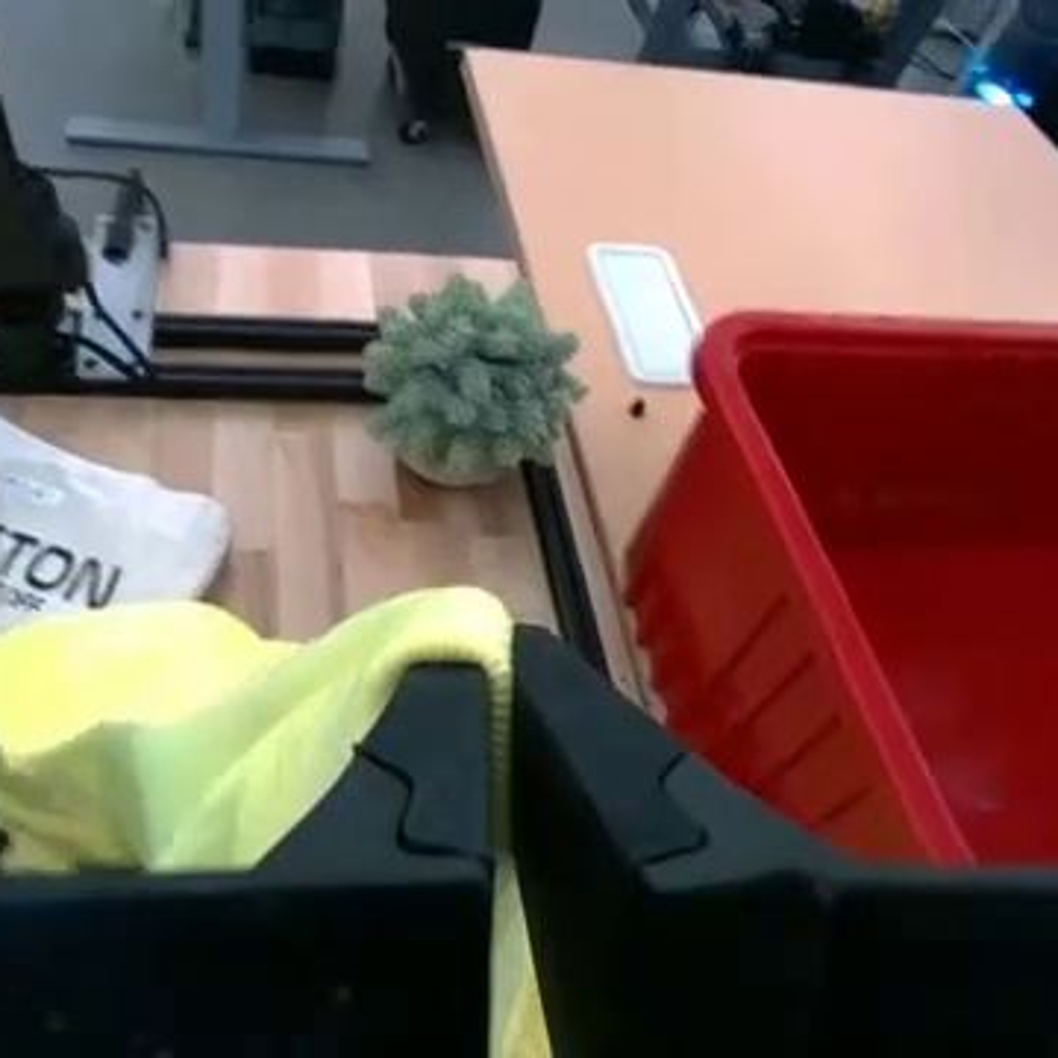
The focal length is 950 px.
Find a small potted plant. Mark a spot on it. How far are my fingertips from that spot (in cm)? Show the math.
Where the fingertips would meet: pixel (497, 689), depth ≈ 10.9 cm
Small potted plant: pixel (471, 380), depth ≈ 59.6 cm
Ahead = object depth - fingertip depth = 59.6 - 10.9 = 48.7 cm
Right of the fingertips ≈ 3.1 cm
Down from the fingertips ≈ -11.1 cm
Straight-line distance = √(ahead² + right² + down²) = √(48.7² + 3.1² + (-11.1)²) = 50.0 cm
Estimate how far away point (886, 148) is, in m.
1.099
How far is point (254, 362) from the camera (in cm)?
74.1
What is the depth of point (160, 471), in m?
0.672
